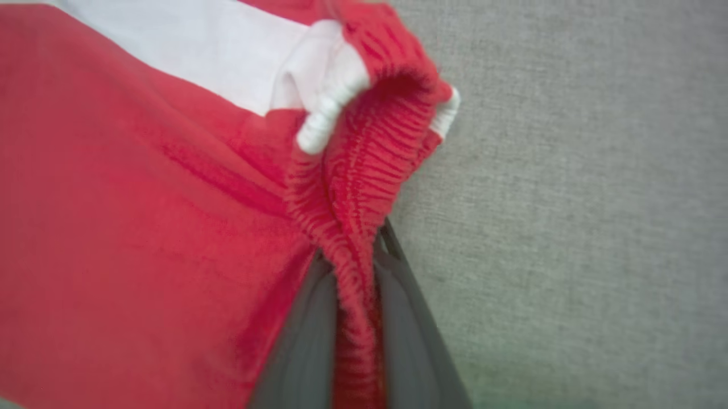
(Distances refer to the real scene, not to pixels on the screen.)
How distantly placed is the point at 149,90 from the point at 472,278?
0.14 meters

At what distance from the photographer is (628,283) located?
0.09 meters

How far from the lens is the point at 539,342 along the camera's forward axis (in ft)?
0.29

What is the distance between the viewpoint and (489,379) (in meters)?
0.09

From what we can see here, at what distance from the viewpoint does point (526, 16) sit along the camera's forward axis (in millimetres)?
115

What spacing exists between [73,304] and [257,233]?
7.9 cm

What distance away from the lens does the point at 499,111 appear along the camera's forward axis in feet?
0.34

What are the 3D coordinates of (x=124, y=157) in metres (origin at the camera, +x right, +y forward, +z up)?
(-0.096, 0.109, 0.018)

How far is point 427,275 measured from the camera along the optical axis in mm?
95

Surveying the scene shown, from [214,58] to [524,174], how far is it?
13.1 cm

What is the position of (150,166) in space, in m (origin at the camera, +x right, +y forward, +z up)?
(-0.083, 0.108, 0.014)

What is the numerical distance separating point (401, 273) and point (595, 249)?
72 millimetres

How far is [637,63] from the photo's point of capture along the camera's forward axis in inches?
4.22

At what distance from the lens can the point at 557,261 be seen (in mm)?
93

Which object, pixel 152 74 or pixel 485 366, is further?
pixel 152 74

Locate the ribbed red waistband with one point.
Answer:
[364,170]

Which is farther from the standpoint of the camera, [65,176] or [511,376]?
[65,176]
